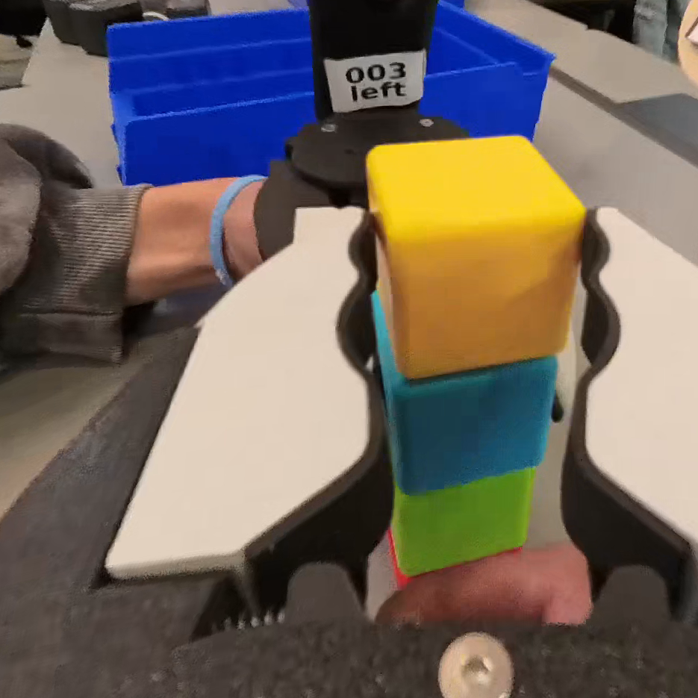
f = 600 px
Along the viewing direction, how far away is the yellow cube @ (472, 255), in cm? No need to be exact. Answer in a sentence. The yellow cube @ (472, 255) lies at roughly 12 centimetres from the camera.
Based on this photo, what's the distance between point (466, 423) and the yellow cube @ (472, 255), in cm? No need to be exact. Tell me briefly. Straight-line distance, point (466, 423) to the yellow cube @ (472, 255): 5 centimetres.
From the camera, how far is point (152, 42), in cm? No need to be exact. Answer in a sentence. From where the picture was taken, point (152, 42) is about 50 centimetres away.
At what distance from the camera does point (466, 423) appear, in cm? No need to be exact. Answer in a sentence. The z-distance from the camera to point (466, 423) is 15 centimetres.
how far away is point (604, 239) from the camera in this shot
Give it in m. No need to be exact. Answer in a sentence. Measured from the camera, point (604, 239) is 0.10 metres away.
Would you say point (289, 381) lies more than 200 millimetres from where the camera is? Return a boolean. false
